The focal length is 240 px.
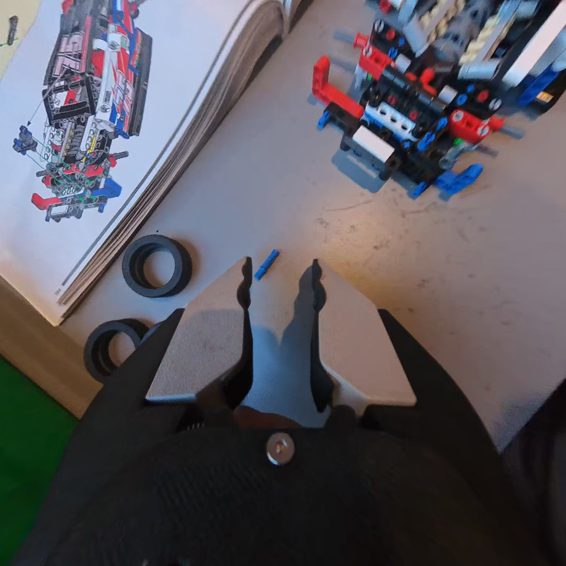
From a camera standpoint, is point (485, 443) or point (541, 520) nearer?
point (485, 443)

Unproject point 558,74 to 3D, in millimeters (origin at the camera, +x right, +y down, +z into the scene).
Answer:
(156, -118, 134)

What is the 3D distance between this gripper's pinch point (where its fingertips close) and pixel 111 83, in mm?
163

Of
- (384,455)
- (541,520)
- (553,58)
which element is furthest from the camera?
(541,520)

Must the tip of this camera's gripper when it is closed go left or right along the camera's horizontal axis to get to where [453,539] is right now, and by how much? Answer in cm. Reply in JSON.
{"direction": "right", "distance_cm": 2.8}

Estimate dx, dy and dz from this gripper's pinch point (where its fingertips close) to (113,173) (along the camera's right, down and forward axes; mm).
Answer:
(-113, -58, 7)

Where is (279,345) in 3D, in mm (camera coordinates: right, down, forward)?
(-3, 43, 164)

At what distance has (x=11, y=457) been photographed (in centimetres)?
12.1

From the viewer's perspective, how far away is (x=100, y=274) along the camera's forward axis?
171 millimetres

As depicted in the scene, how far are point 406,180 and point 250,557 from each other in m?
0.191

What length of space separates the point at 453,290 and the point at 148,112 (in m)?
0.232

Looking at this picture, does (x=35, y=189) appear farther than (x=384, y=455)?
Yes

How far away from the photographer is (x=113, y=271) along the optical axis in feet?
0.567

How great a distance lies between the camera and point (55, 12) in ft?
0.524

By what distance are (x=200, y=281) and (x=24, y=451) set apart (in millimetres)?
129

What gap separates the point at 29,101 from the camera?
6.59 inches

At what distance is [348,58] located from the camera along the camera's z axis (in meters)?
0.167

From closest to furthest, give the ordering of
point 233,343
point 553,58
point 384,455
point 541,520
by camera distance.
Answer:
point 384,455 → point 233,343 → point 553,58 → point 541,520

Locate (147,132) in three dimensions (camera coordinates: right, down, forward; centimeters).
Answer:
(-8.8, -9.8, 15.5)

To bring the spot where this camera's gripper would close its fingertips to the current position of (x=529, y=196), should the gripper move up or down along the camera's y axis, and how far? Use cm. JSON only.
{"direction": "up", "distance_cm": 4.2}

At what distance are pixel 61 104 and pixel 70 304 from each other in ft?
0.453

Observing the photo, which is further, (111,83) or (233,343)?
(111,83)

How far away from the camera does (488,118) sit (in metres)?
0.139

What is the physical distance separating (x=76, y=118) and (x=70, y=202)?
5.8cm

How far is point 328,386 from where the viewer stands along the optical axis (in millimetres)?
71

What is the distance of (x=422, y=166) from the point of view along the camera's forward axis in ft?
0.478

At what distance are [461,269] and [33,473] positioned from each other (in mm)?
270
